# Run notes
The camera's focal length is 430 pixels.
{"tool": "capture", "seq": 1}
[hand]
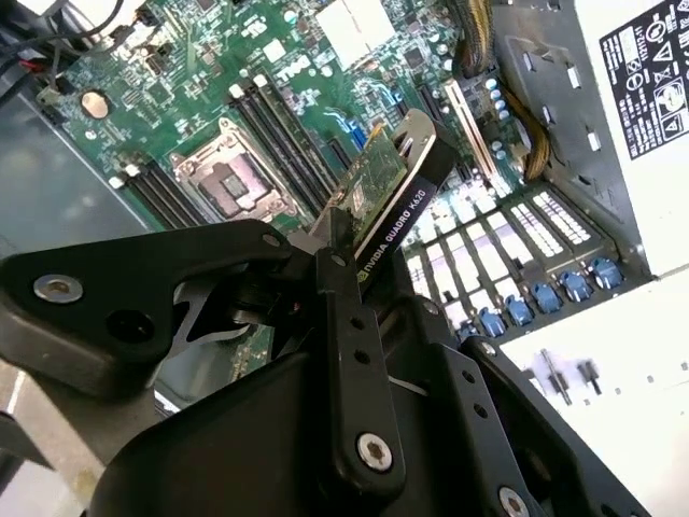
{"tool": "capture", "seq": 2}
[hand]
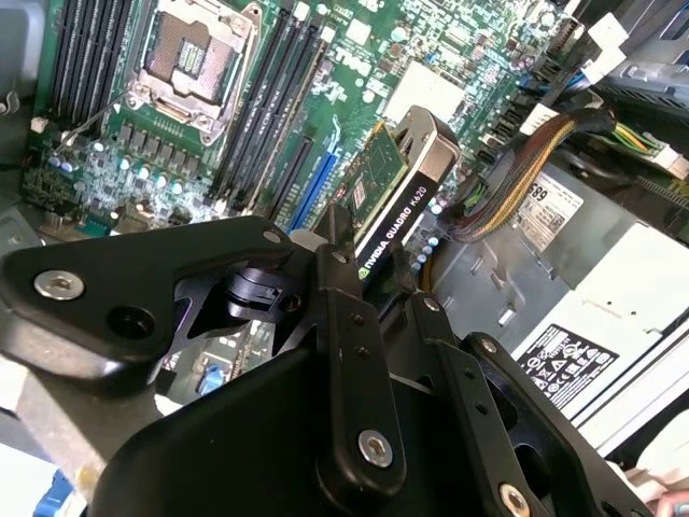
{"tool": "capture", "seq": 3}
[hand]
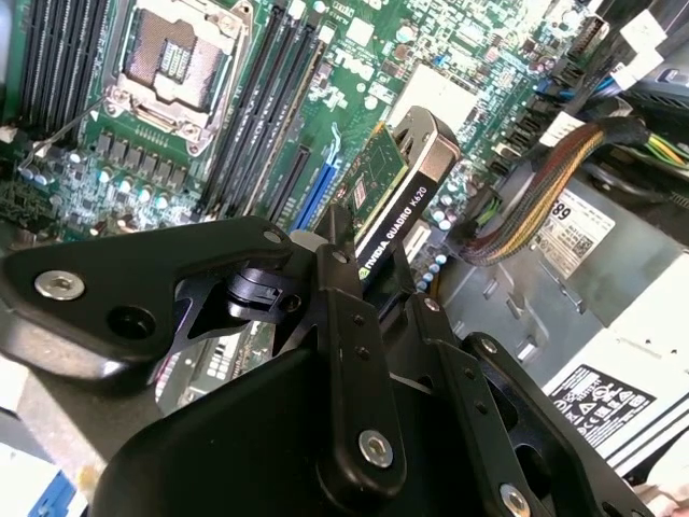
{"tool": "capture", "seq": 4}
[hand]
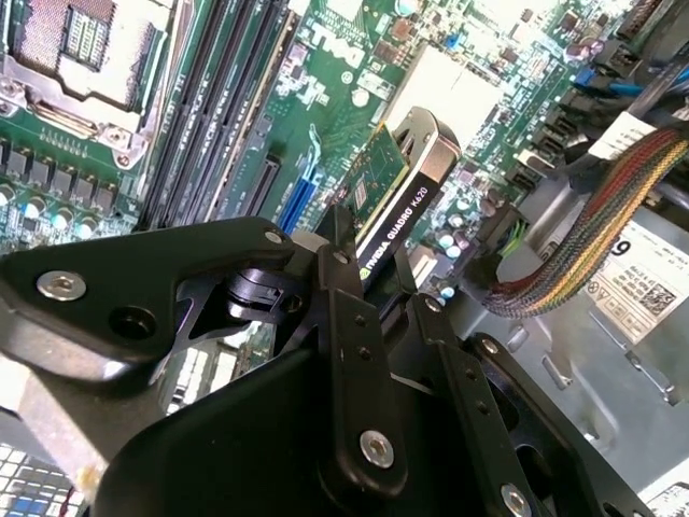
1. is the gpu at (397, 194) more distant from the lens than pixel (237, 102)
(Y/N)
N
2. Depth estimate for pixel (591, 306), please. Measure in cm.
18.6
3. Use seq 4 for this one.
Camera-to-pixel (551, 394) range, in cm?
18.7
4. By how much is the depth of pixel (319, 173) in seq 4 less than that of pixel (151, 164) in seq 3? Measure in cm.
6.2
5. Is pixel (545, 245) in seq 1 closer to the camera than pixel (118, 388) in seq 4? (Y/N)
N
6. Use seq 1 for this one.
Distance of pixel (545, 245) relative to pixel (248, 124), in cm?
25.0
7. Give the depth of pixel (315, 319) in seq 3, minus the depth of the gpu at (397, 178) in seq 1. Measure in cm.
-3.6
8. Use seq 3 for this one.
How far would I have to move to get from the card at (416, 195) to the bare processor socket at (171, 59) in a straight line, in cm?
21.3
